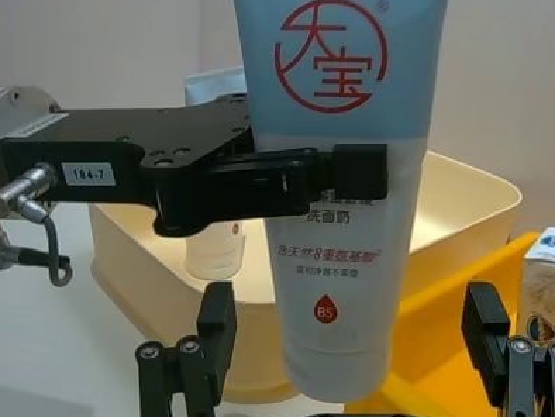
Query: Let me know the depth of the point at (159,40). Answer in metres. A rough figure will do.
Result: 0.81 m
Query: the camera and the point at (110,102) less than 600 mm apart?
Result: nope
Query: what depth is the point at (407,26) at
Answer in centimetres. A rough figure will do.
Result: 16 cm
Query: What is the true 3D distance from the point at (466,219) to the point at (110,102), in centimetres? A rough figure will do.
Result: 51 cm
